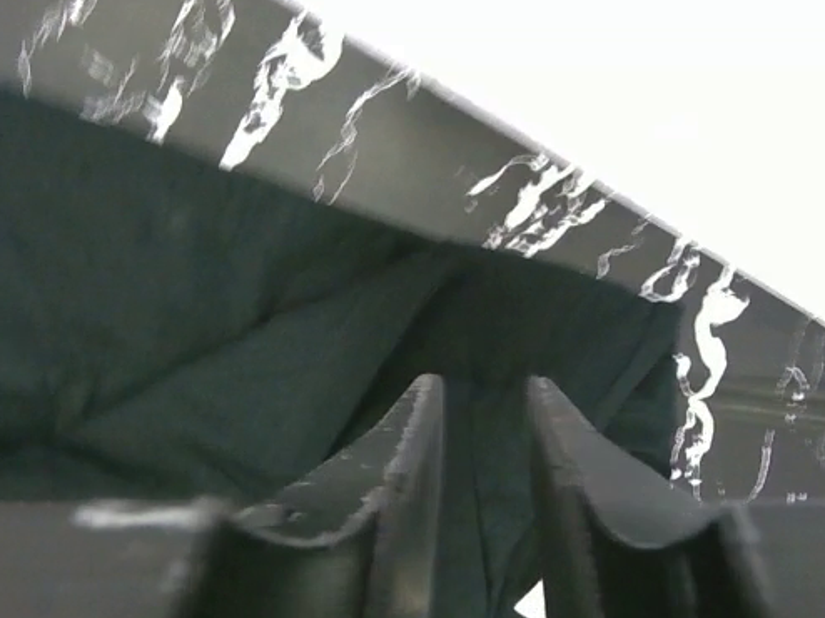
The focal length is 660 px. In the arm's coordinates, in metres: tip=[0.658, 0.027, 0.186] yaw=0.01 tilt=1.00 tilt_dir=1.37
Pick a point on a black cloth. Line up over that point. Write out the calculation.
Black cloth: at (177, 328)
Where the gripper would land: (375, 380)
Error right in the picture ~ -0.086 m
Error up in the picture ~ 0.024 m
Picture right, in the arm's axes = (cos(yaw), sin(yaw)) = (cos(0.01), sin(0.01)) = (1.000, 0.010)
Picture up, in the arm's axes = (-sin(yaw), cos(yaw)) = (-0.010, 1.000)
Move = error right * picture right + error up * picture up = -0.086 * (1.000, 0.010) + 0.024 * (-0.010, 1.000) = (-0.086, 0.023) m
New position = tip + move = (0.658, 0.027) + (-0.086, 0.023) = (0.572, 0.050) m
Distance to move = sqrt((-0.086)**2 + 0.023**2) = 0.089 m
Lined up already (within 0.02 m)? 0.089 >= 0.02, so no
